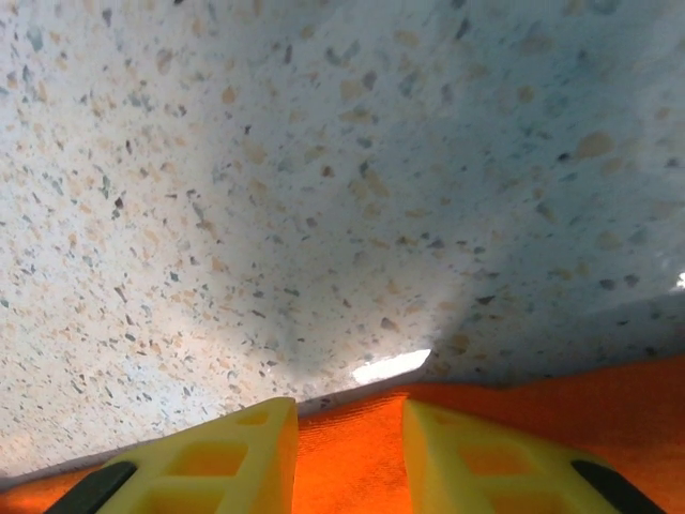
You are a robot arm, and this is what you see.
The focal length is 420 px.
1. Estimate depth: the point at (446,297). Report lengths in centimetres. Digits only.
7.6
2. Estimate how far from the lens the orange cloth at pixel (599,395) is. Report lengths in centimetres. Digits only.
7.1
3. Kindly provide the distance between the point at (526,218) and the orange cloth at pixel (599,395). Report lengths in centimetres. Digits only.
3.4
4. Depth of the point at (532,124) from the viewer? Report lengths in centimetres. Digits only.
5.8
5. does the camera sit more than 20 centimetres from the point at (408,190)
no
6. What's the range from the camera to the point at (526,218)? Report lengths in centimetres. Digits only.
6.5
